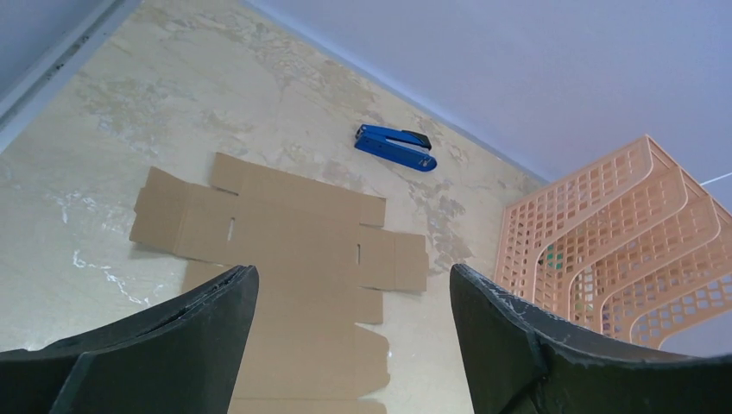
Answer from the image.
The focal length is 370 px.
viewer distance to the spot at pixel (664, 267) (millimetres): 724
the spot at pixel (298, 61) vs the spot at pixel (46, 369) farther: spot at pixel (298, 61)
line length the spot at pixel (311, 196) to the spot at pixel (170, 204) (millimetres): 181
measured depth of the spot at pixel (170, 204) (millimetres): 414
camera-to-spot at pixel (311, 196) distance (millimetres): 528
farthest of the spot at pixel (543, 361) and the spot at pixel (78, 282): spot at pixel (78, 282)
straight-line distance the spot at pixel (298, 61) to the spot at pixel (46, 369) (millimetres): 640
